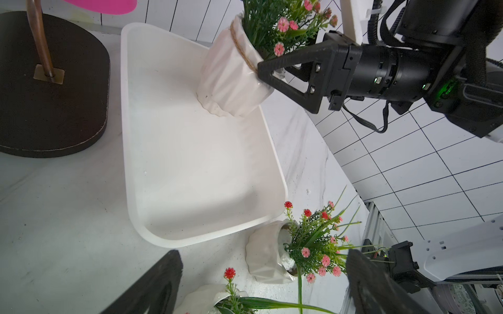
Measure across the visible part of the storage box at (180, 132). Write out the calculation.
Actual size ≈ 25.4 cm
Edges: (122, 138), (267, 125)
Size in the image = √((267 − 122)² + (138 − 125)²) = 146 px
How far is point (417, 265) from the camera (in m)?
0.384
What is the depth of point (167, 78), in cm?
36.5
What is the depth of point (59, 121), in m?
0.224
